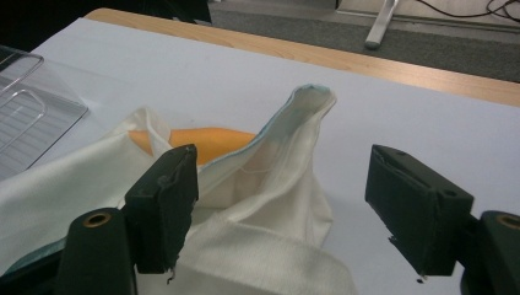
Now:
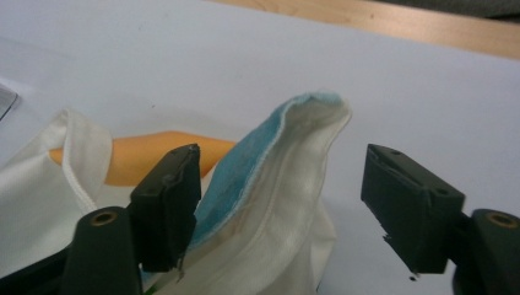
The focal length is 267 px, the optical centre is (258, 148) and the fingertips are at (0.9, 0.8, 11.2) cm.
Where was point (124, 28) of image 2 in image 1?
[174, 66]
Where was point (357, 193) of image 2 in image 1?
[362, 195]
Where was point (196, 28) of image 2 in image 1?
[230, 68]
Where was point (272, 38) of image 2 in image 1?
[288, 77]
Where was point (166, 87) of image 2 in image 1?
[203, 107]
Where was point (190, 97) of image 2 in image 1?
[223, 115]
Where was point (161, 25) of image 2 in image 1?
[202, 64]
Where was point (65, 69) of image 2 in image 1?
[126, 92]
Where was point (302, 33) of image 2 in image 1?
[312, 74]
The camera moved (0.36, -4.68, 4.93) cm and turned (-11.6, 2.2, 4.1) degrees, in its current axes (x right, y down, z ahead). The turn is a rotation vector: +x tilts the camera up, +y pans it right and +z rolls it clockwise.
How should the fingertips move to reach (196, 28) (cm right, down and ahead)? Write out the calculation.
Match in image 1: (230, 68)
Lens distortion: small
Without the rotation = (230, 68) rotated by (11.6, -2.2, -4.1) degrees = (208, 7)
Shift in y = 7 - 28 = -21 px
Pixels from centre = 7 - 148 = -141 px
Depth = (focal length × move down - pixels from centre × move ahead) / shift = (267 × (-4.68) - (-141) × 4.93) / (-21) = (-1249.56 - (-695.13)) / (-21) = -554.43 / (-21) = 26.4 cm
Right of the camera = (x - centre x) × depth / focal length = (196 - 258) × 26.4 / 267 = -6.1 cm
Down from the camera = (y - centre y) × depth / focal length = (28 - 148) × 26.4 / 267 = -11.9 cm
From the fingertips = (right, down, depth) - fingertips = (-6.1, -11.9, 26.4) - (0.9, 0.8, 11.2) = (-7.0, -12.7, 15.2) cm
If I closed now, would that point be between the fingertips? no
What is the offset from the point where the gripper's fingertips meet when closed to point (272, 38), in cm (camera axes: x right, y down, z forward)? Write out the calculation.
Match in image 1: (288, 77)
Lens distortion: small
Without the rotation = (288, 77) rotated by (11.6, -2.2, -4.1) degrees = (272, 14)
Shift in y = 14 - 38 = -24 px
Pixels from centre = 14 - 148 = -134 px
Depth = (focal length × move down - pixels from centre × move ahead) / shift = (267 × (-4.68) - (-134) × 4.93) / (-24) = (-1249.56 - (-660.62)) / (-24) = -588.94 / (-24) = 24.5 cm
Right of the camera = (x - centre x) × depth / focal length = (272 - 258) × 24.5 / 267 = 1.3 cm
Down from the camera = (y - centre y) × depth / focal length = (38 - 148) × 24.5 / 267 = -10.1 cm
From the fingertips = (right, down, depth) - fingertips = (1.3, -10.1, 24.5) - (0.9, 0.8, 11.2) = (0.4, -10.9, 13.3) cm
If I closed now, would that point be between the fingertips? no
